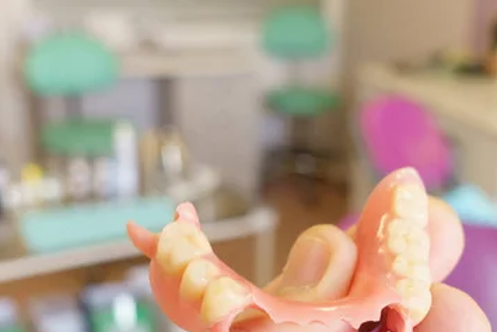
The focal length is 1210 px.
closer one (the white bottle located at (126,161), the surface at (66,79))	The white bottle located at (126,161).
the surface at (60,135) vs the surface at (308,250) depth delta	2.1 meters.
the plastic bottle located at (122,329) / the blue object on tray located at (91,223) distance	0.2 meters.
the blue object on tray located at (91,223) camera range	2.1 meters.
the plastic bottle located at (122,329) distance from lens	2.1 meters.
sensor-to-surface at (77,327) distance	2.2 meters.
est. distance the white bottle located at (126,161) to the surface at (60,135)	1.1 meters.
